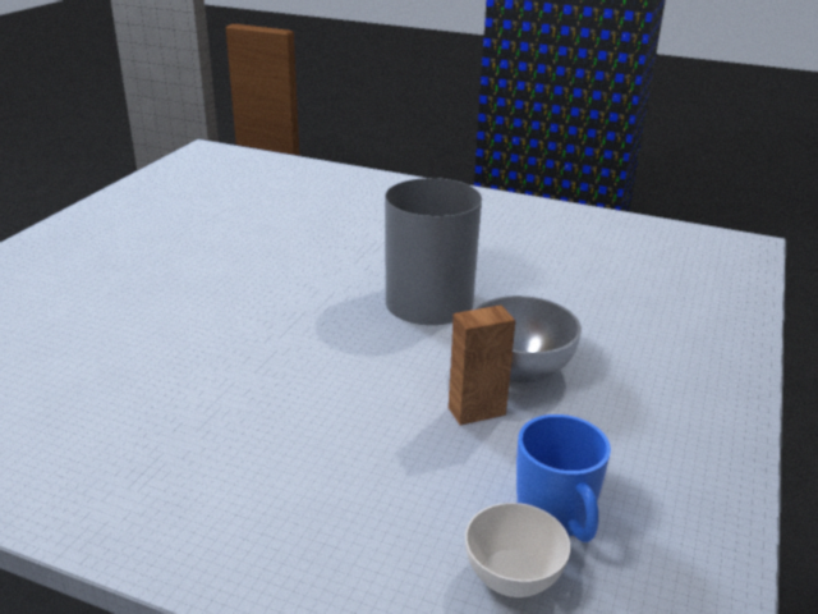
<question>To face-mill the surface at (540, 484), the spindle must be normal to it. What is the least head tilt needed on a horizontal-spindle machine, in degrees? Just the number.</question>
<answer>3</answer>
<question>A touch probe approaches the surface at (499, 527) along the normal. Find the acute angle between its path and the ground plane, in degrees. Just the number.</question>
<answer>26</answer>
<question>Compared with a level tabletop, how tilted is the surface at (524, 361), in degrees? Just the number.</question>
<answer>84</answer>
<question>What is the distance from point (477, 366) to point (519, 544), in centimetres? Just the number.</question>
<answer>18</answer>
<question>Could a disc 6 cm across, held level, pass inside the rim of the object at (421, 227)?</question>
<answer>yes</answer>
